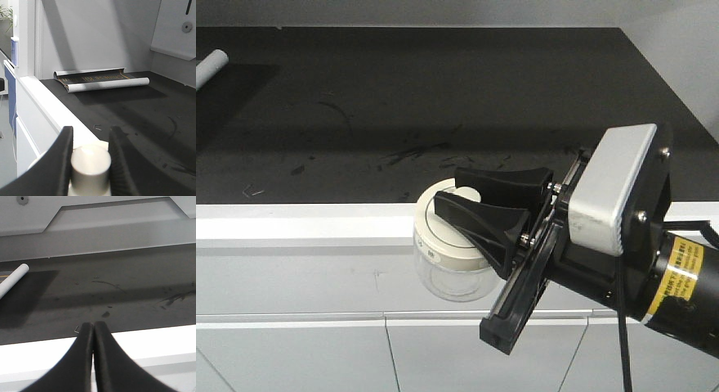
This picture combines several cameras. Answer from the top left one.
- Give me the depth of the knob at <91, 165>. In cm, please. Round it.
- approximately 11 cm
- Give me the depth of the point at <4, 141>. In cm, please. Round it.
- approximately 178 cm
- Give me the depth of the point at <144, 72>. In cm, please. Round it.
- approximately 123 cm
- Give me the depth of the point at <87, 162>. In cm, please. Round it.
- approximately 11 cm
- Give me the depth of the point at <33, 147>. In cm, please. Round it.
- approximately 82 cm
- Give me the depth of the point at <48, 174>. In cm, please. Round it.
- approximately 7 cm
